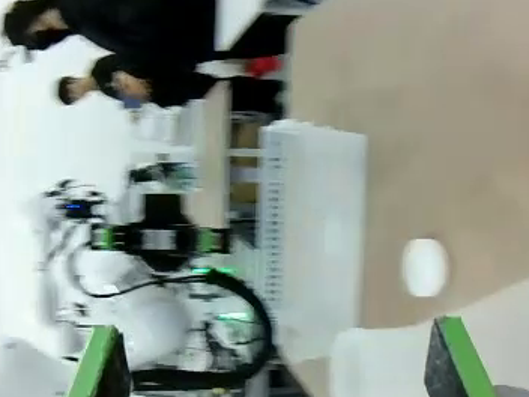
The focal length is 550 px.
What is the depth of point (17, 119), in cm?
426.5
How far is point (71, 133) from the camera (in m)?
4.377
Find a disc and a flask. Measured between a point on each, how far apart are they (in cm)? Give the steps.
Disc: at (424, 263), depth ≈ 47.9 cm
Flask: at (495, 339), depth ≈ 24.3 cm
Offset across the image ≈ 3.7 cm
Depth offset = 47.9 − 24.3 = 23.6 cm
Total distance = √(offset across the image² + depth offset²) = √(3.7² + 23.6²) = 23.9 cm
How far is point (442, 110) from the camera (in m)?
0.472
